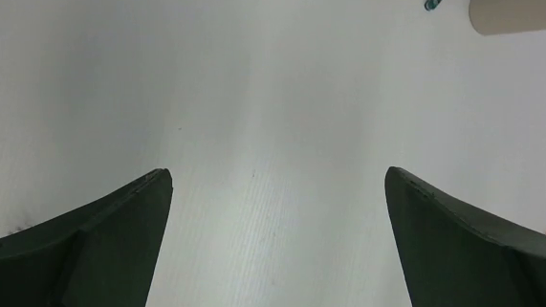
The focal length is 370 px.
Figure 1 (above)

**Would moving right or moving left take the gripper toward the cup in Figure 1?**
Right

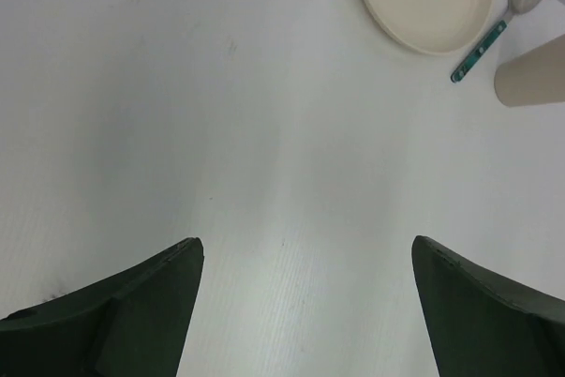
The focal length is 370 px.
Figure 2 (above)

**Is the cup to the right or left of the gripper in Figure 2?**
Right

